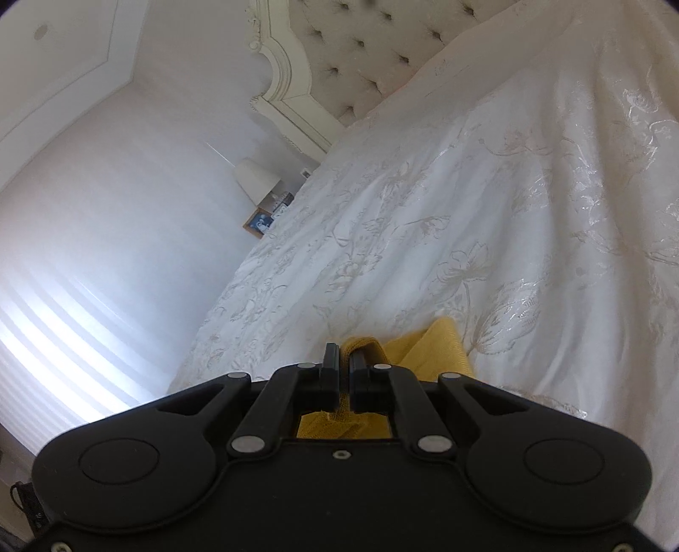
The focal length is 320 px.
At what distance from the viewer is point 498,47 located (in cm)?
42.6

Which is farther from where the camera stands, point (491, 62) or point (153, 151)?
point (153, 151)

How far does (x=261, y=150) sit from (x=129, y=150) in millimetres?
778

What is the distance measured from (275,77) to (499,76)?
3.485ft

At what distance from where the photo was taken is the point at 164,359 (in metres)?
1.293

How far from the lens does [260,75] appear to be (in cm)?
118.5

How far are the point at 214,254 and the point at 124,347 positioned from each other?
2.208 feet

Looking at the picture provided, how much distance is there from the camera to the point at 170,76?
4.342 ft

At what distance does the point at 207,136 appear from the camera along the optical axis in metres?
1.627

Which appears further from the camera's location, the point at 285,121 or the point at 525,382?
the point at 285,121

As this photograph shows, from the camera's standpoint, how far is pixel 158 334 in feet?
4.285

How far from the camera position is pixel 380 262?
0.359 m

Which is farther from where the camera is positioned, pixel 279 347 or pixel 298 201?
pixel 298 201

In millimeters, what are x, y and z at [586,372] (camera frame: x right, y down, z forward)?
(127, 48, 124)

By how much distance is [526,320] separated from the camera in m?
0.179

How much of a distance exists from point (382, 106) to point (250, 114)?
0.901 m

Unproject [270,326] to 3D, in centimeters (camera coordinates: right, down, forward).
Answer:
(-11.2, 7.2, 48.3)

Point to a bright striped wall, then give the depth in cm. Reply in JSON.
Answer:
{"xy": [85, 276], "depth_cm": 114.1}
